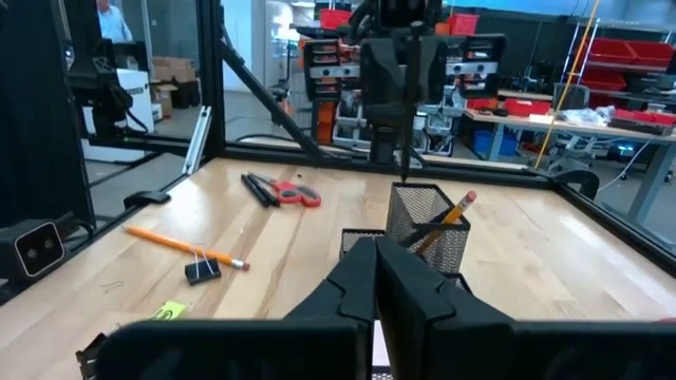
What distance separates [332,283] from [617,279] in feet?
1.597

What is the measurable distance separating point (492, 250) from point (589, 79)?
3993 mm

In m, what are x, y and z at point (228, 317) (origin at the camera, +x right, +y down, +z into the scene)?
(-0.100, 0.115, 0.308)

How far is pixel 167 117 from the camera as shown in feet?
11.571

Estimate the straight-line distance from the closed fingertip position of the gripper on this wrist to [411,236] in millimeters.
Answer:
208

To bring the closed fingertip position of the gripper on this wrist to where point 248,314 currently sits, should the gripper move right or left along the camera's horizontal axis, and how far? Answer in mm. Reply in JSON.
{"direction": "left", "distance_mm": 94}

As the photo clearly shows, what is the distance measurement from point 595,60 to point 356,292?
14.383 ft

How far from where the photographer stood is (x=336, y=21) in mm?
2172

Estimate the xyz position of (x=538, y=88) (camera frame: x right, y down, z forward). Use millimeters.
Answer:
(2020, -1036, 3459)

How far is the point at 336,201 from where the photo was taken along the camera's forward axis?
0.559m

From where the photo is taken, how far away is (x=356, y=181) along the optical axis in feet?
2.147

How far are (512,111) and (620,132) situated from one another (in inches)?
23.29

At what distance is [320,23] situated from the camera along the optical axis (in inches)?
86.44

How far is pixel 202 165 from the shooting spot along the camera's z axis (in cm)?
66.5

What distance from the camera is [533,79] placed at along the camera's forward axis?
3451 mm

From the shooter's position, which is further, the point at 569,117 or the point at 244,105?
the point at 244,105

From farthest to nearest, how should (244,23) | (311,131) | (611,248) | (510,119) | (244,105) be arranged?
(244,23)
(244,105)
(311,131)
(510,119)
(611,248)

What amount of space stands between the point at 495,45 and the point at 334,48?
0.148 meters

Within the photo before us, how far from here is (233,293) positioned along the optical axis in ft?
1.103

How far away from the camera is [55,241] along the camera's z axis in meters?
0.343

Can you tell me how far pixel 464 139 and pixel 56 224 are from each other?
3516 millimetres

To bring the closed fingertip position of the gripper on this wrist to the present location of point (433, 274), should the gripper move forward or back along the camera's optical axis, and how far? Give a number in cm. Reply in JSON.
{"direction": "back", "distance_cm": 3.3}

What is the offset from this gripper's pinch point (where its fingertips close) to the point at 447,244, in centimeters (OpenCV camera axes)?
(8.4, 2.9, 19.1)

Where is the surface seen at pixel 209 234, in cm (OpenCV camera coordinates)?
(-16.5, 5.7, 43.5)

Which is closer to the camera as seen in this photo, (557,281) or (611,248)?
(557,281)

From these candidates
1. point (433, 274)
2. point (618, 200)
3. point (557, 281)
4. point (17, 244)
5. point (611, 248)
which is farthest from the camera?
point (618, 200)

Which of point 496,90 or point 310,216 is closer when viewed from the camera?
point 496,90
